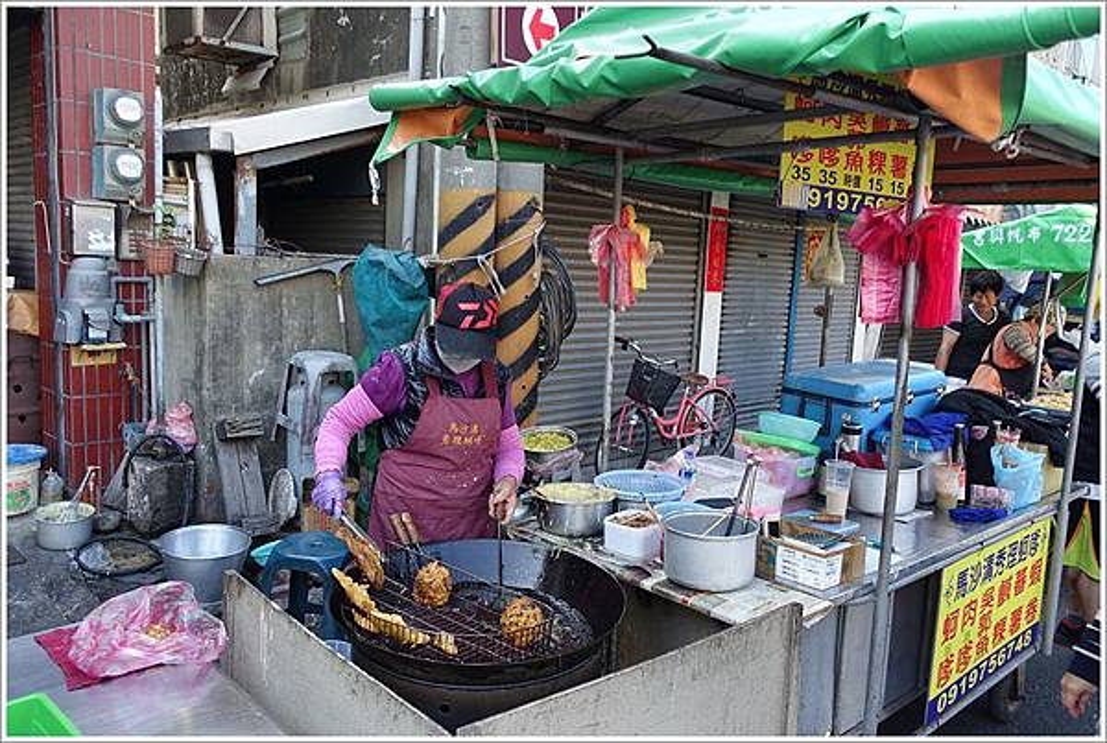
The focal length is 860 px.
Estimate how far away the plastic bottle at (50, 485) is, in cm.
638.7
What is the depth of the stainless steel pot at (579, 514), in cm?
375.8
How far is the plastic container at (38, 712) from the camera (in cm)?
223.6
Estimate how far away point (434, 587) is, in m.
3.125
